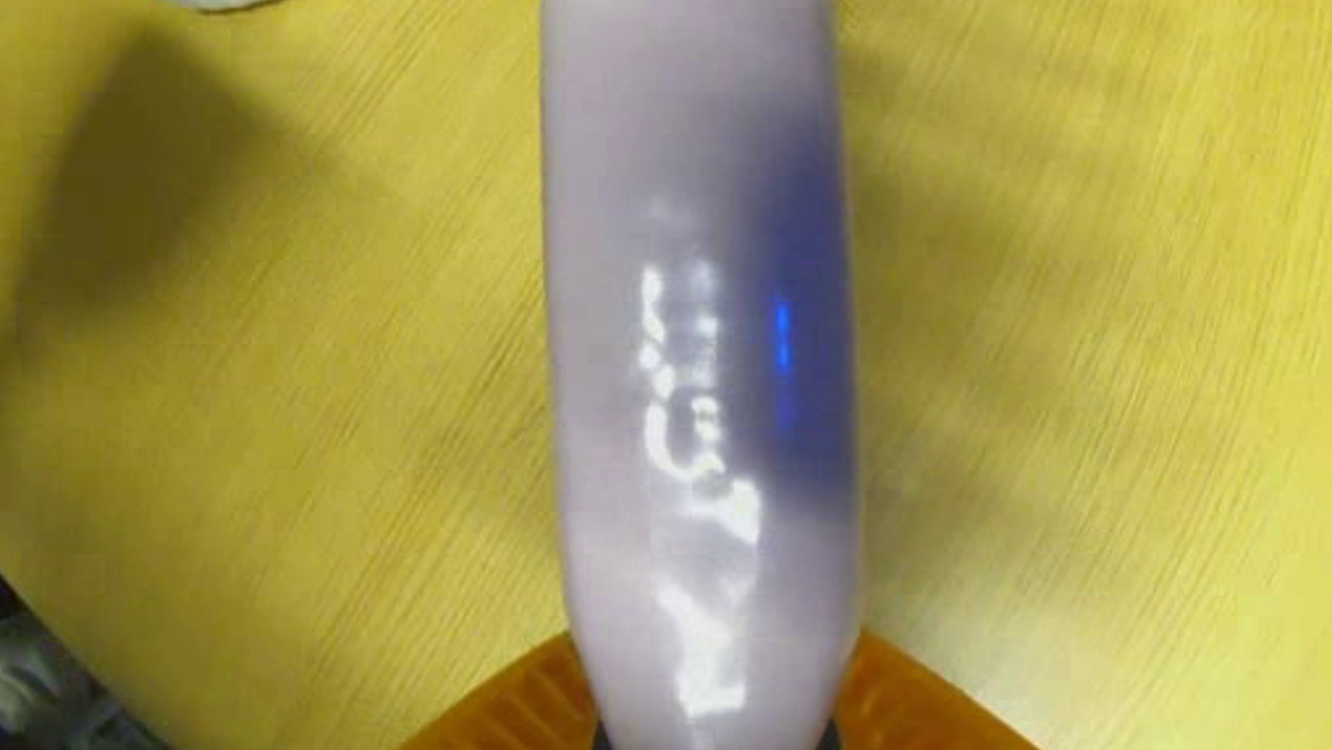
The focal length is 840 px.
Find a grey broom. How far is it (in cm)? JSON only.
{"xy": [693, 281], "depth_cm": 9.0}
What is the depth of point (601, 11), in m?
0.092
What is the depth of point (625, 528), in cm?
9.1
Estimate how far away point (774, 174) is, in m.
0.091
